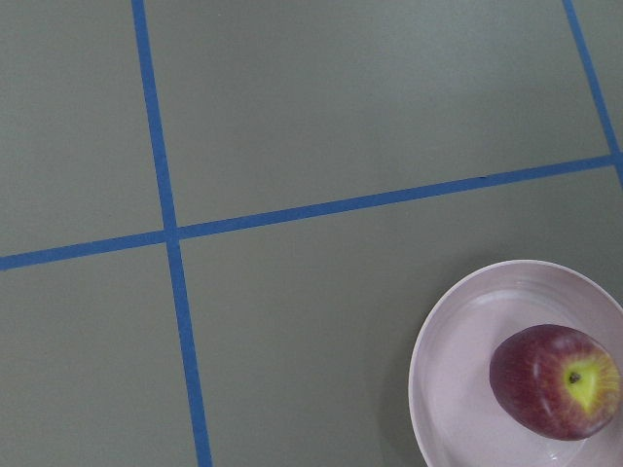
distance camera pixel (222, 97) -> approximately 14.9 inches
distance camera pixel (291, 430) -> approximately 13.3 inches
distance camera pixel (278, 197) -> approximately 14.5 inches
